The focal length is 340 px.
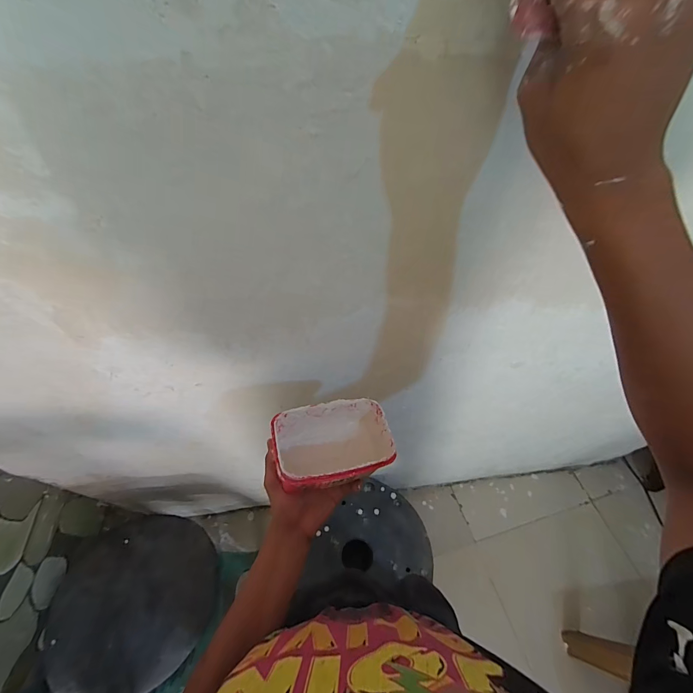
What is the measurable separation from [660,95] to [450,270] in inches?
10.37

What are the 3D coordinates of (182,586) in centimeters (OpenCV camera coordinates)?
(-41.3, 60.6, 85.0)

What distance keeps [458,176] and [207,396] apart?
525 millimetres

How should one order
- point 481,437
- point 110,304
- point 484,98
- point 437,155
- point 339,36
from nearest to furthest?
point 339,36
point 484,98
point 437,155
point 110,304
point 481,437

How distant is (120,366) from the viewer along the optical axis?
51.3cm

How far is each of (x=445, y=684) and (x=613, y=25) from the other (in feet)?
1.29

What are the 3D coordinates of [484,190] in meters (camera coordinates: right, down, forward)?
(0.143, -0.161, 0.348)

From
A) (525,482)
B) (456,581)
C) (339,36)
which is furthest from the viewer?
(525,482)

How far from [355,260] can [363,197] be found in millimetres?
83

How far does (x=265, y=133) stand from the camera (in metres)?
0.28

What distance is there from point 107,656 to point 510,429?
3.881ft

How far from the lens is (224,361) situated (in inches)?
21.15

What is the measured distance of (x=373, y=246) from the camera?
0.39 m

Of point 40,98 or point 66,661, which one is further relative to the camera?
point 66,661

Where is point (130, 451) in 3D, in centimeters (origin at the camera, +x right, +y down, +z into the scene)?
(-52.1, 25.4, 81.4)

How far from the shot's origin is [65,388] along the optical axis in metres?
0.55

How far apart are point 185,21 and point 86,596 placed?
1090mm

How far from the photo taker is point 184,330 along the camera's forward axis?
1.557 feet

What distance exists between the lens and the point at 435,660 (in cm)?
26.2

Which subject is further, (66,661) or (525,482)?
(525,482)

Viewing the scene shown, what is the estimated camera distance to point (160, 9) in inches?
8.51

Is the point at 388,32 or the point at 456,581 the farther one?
the point at 456,581

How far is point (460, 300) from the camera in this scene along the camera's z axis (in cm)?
49.5
